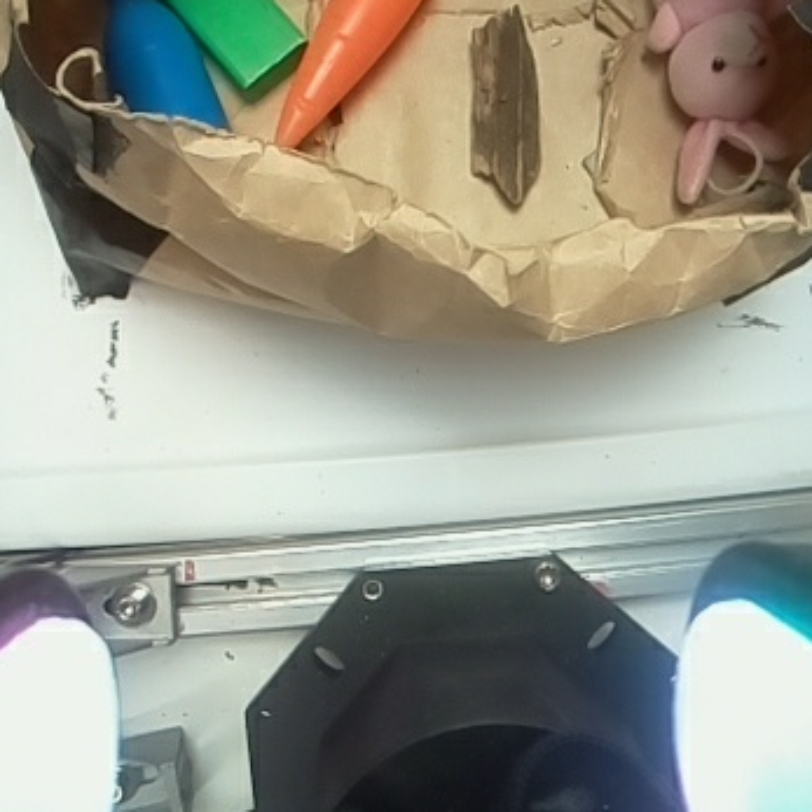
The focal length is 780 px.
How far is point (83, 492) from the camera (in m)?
0.28
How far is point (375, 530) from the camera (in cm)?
28.6
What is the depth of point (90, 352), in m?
0.29
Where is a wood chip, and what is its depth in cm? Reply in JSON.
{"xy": [506, 106], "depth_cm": 29.1}
